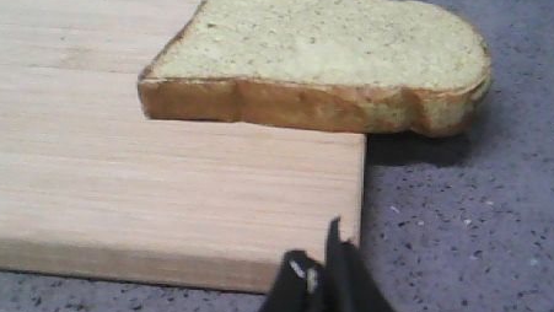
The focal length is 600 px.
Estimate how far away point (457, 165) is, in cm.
25.4
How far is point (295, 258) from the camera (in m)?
0.108
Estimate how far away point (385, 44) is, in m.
0.277
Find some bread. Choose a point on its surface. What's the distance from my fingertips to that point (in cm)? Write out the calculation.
Where the fingertips would meet: pixel (326, 294), depth: about 11.7 cm
Bread: pixel (315, 57), depth: about 26.4 cm
Forward = object depth - fingertip depth = 26.4 - 11.7 = 14.7 cm
Right of the fingertips: about -0.1 cm
Down from the fingertips: about -6.3 cm
Straight-line distance = sqrt(forward^2 + right^2 + down^2) = sqrt(14.7^2 + (-0.1)^2 + (-6.3)^2) = 16.0 cm
